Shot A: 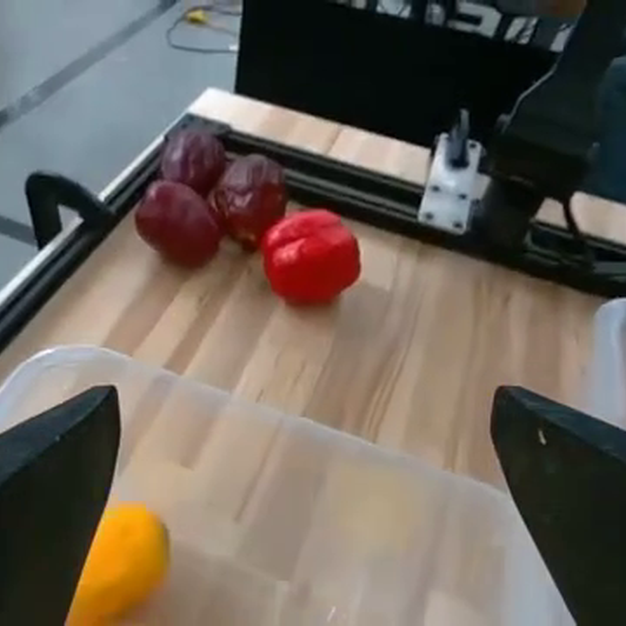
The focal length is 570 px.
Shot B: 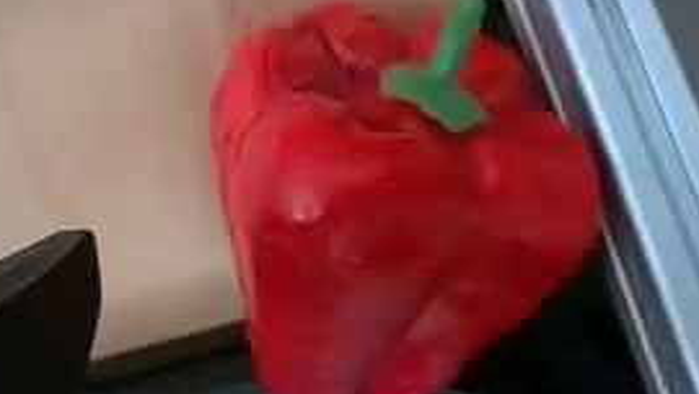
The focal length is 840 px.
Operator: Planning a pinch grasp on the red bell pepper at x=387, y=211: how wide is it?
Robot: about 6.8cm
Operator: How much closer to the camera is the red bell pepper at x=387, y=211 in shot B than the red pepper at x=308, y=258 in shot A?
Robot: 33.9cm
